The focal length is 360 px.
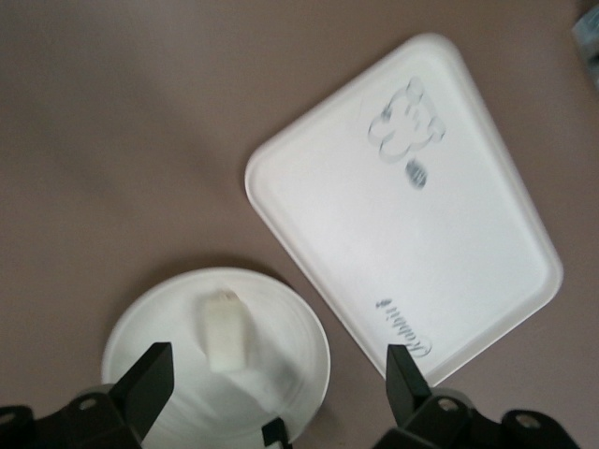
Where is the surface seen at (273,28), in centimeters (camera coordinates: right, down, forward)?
(-2.3, -16.2, 29.3)

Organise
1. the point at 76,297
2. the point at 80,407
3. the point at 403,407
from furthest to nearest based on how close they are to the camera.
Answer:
the point at 76,297
the point at 403,407
the point at 80,407

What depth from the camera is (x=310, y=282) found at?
34.4 cm

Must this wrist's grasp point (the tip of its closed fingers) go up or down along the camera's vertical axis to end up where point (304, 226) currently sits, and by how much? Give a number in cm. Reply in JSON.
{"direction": "up", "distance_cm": 6.4}

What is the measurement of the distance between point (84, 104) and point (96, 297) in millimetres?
162

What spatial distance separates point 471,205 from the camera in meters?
0.353

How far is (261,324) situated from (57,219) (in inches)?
7.64

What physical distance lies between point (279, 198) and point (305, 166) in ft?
0.117

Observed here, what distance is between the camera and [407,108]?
1.051 ft

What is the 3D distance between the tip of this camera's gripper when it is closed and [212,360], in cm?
17.9

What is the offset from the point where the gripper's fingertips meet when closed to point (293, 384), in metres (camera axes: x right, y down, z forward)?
(0.001, 0.091, 0.190)

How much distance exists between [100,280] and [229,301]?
0.370ft

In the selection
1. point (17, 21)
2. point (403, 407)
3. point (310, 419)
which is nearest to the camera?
point (403, 407)

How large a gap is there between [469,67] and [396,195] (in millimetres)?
132

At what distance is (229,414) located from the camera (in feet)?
1.151

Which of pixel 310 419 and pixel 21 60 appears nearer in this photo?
pixel 21 60

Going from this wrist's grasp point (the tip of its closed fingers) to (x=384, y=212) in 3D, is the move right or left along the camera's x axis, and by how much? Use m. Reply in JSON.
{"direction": "right", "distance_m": 0.087}

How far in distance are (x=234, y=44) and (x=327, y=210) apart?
0.157 m

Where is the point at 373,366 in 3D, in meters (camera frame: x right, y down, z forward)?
(0.074, 0.143, 0.376)

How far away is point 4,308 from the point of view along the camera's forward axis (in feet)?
0.996

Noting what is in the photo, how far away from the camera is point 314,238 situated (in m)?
0.331

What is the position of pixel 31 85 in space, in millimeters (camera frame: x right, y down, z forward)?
(-206, -109, 273)

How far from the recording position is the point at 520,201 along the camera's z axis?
1.186ft

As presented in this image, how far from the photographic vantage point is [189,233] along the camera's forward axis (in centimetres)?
31.7

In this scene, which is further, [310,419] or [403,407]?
[310,419]

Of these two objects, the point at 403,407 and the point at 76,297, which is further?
the point at 76,297

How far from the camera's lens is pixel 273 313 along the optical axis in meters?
0.332
